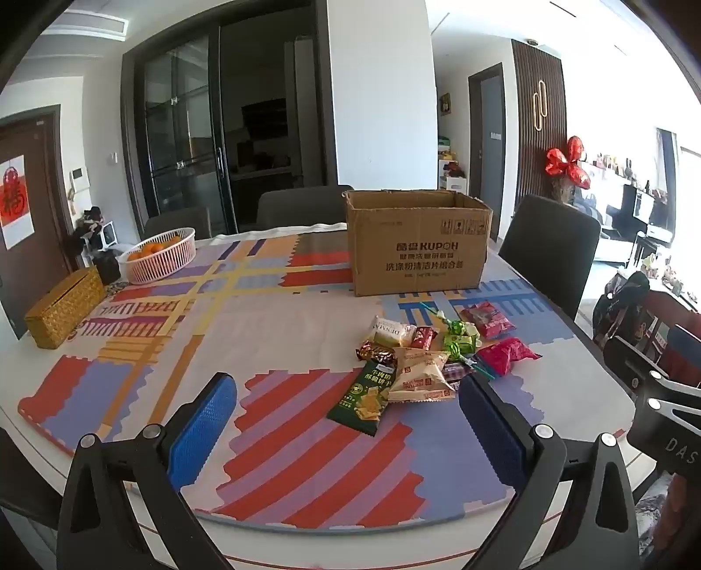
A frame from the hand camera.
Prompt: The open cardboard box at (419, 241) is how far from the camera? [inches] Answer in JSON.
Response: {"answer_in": 15.6}

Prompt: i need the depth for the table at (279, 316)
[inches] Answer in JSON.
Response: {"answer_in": 16.3}

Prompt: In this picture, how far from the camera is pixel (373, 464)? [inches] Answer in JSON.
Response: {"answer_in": 8.2}

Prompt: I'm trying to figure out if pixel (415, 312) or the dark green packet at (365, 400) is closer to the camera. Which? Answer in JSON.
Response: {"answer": "dark green packet at (365, 400)"}

